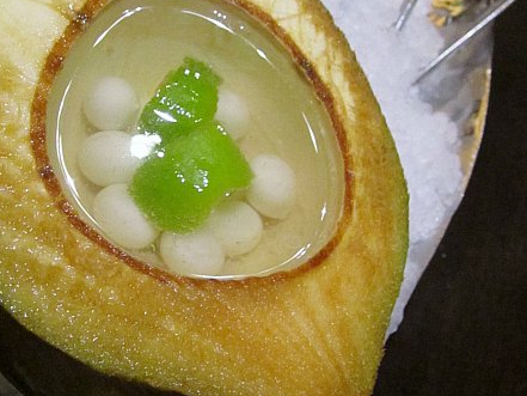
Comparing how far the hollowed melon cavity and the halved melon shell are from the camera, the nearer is the halved melon shell.
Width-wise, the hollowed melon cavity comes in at 4.1 inches.
